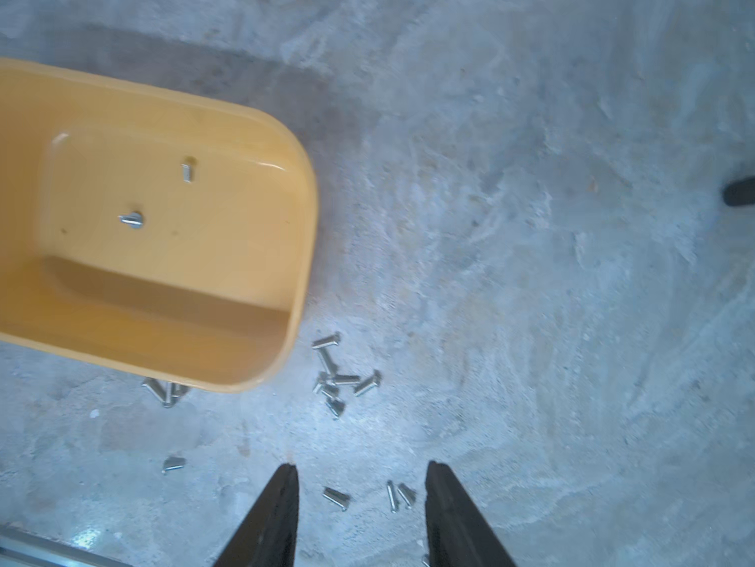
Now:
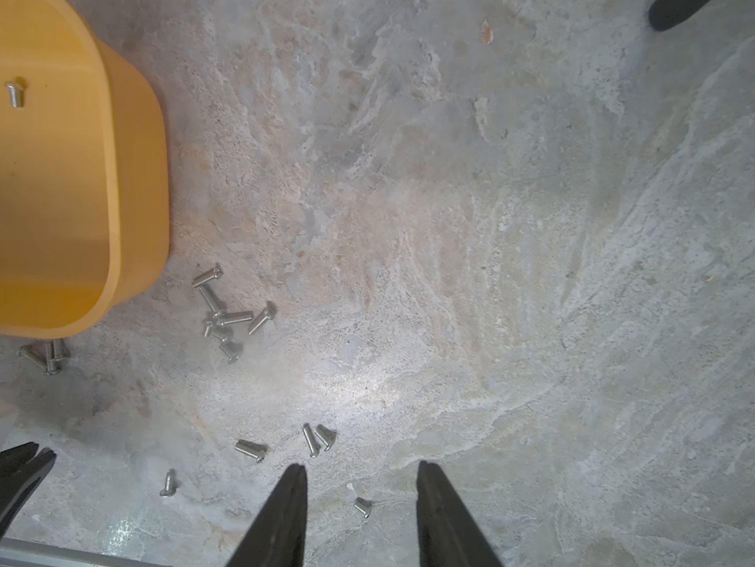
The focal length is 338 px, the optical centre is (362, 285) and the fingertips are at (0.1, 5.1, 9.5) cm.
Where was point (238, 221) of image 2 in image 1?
[361, 299]
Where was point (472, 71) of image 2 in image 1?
[576, 211]
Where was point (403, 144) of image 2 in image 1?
[512, 258]
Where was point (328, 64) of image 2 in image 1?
[460, 187]
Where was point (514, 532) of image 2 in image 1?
out of view
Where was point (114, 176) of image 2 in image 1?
[306, 268]
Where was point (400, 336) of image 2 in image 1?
[486, 415]
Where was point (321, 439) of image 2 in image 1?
[403, 496]
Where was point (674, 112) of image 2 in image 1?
[736, 267]
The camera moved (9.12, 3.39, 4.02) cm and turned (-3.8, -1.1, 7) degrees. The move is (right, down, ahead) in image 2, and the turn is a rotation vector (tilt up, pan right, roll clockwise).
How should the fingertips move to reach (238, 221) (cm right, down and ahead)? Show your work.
Same point in image 1: (361, 299)
Lens distortion: small
Corrected for the turn = (361, 299) rotated by (3.8, 1.1, -7) degrees = (368, 276)
Disparity in x = 368 - 238 = 130 px
Pixels from centre = 368 - 362 = 6 px
Depth = (focal length * move right - pixels from centre * move ahead) / disparity = (338 * 9.12 - 6 * 4.02) / 130 = (3082.56 - 24.12) / 130 = 3058.44 / 130 = 23.5 cm
Right of the camera ≈ -8.6 cm
Down from the camera ≈ -4.1 cm
From the fingertips = (right, down, depth) - fingertips = (-8.6, -4.1, 23.5) - (0.1, 5.1, 9.5) = (-8.7, -9.2, 14.0) cm
Between the fingers? no
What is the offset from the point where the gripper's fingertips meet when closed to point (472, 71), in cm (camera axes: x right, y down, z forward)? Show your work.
Same point in image 1: (576, 211)
Lens distortion: small
Corrected for the turn = (576, 211) rotated by (3.8, 1.1, -7) degrees = (577, 159)
Disparity in x = 577 - 472 = 105 px
Pixels from centre = 577 - 362 = 215 px
Depth = (focal length * move right - pixels from centre * move ahead) / disparity = (338 * 9.12 - 215 * 4.02) / 105 = (3082.56 - 864.3) / 105 = 2218.26 / 105 = 21.1 cm
Right of the camera ≈ 6.9 cm
Down from the camera ≈ -12.5 cm
From the fingertips = (right, down, depth) - fingertips = (6.9, -12.5, 21.1) - (0.1, 5.1, 9.5) = (6.8, -17.6, 11.6) cm
Between the fingers? no
